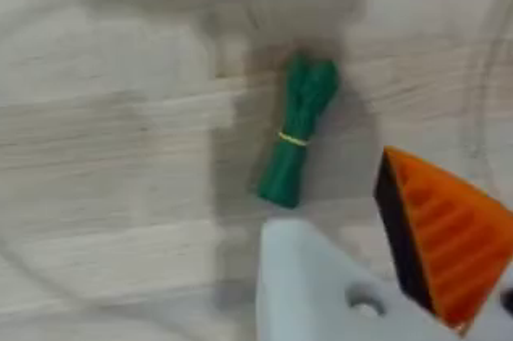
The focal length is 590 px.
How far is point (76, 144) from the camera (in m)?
0.392
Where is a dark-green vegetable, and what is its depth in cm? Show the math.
Position in the image: (293, 151)
Endpoints: (273, 202), (317, 59)
Size in pixels = sqrt((317 - 273)^2 + (202 - 59)^2) = 150 px
Physical size ≈ 9.9 cm
Distance from the camera = focal length * physical size / size in pixels = 590 * 9.9 / 150 = 38.9 cm
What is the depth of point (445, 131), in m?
0.401
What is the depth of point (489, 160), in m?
0.404
